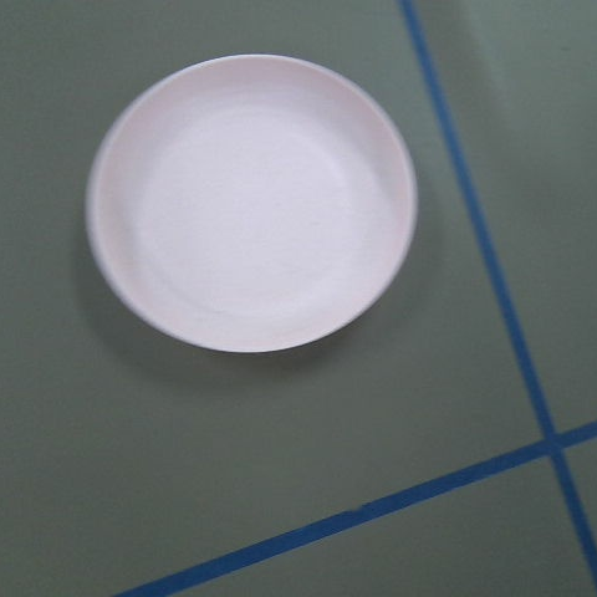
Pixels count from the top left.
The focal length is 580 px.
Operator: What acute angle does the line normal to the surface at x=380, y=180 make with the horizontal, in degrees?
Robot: 65
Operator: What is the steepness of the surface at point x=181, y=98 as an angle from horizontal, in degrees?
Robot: 23
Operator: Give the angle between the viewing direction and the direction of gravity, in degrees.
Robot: 14
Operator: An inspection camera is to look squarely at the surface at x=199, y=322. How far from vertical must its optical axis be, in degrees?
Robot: 36
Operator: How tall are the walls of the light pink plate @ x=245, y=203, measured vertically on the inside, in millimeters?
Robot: 18
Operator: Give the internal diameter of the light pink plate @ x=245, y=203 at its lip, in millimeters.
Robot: 190
